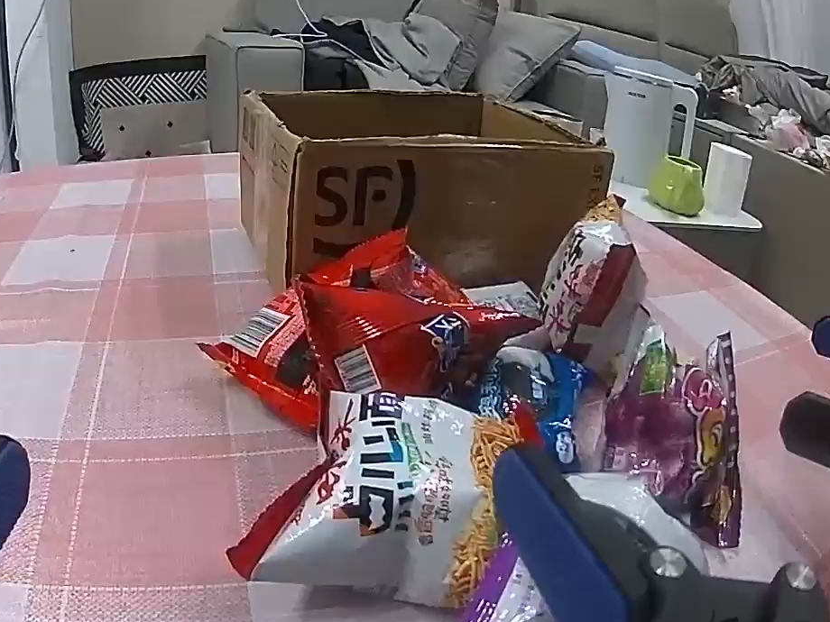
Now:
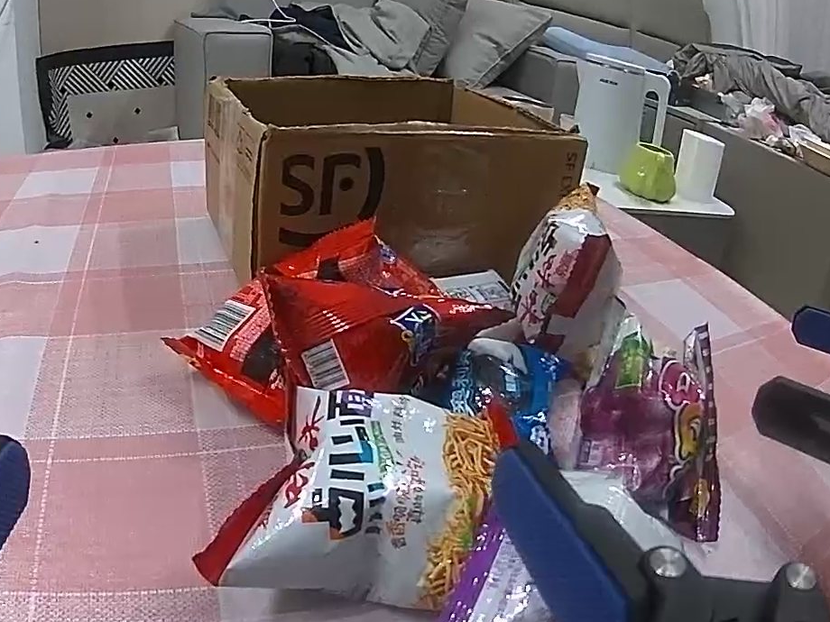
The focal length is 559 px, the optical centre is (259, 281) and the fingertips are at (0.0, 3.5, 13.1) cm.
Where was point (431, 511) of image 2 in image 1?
[458, 510]
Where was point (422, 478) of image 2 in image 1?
[450, 478]
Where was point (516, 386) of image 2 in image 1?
[543, 393]
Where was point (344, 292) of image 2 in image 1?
[376, 300]
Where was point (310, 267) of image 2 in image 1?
[344, 276]
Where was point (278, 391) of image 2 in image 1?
[311, 396]
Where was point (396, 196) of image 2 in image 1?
[427, 208]
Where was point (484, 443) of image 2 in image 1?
[511, 446]
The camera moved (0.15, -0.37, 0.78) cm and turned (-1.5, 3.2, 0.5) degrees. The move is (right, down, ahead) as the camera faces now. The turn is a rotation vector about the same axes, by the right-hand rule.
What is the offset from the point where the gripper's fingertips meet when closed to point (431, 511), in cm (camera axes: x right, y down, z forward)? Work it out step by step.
In image 1: (458, 510)
Lens distortion: too large to triangulate
Depth by eye ≈ 16.7 cm
Right of the camera ≈ 5.7 cm
Down from the camera ≈ 7.6 cm
Offset = (right, down, depth) - fingertips = (5.7, 7.6, 16.7) - (0.0, 3.5, 13.1) = (5.7, 4.1, 3.6) cm
If I closed now, would that point be between the fingertips? no
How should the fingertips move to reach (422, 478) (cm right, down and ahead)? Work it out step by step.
In image 1: (450, 478)
Lens distortion: too large to triangulate
Depth by eye ≈ 17.3 cm
Right of the camera ≈ 5.5 cm
Down from the camera ≈ 6.6 cm
Offset = (right, down, depth) - fingertips = (5.5, 6.6, 17.3) - (0.0, 3.5, 13.1) = (5.5, 3.1, 4.2) cm
If I closed now, would that point be between the fingertips? no
